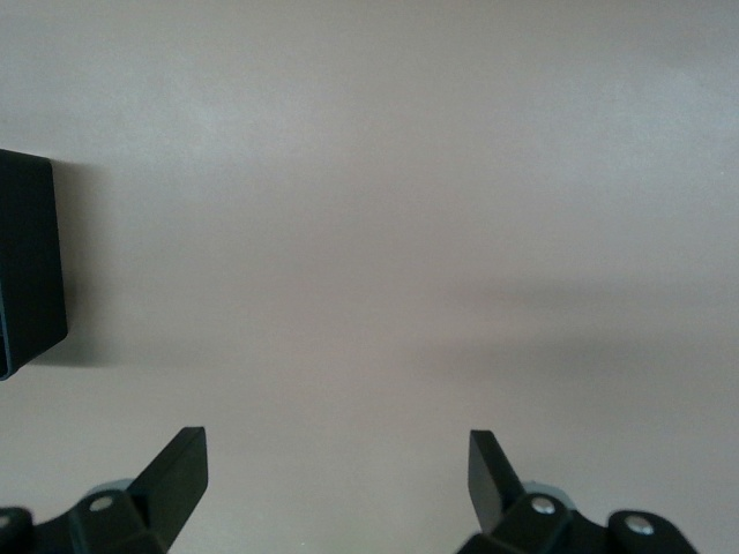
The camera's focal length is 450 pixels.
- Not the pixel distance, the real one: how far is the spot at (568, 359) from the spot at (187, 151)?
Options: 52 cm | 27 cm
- 52 cm
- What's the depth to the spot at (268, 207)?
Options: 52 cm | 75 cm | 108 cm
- 52 cm
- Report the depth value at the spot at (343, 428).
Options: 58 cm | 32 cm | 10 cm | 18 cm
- 58 cm
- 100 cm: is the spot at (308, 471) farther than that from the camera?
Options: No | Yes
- No
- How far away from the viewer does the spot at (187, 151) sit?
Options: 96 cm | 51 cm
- 51 cm
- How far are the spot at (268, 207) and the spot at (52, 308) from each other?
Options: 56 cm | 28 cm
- 28 cm
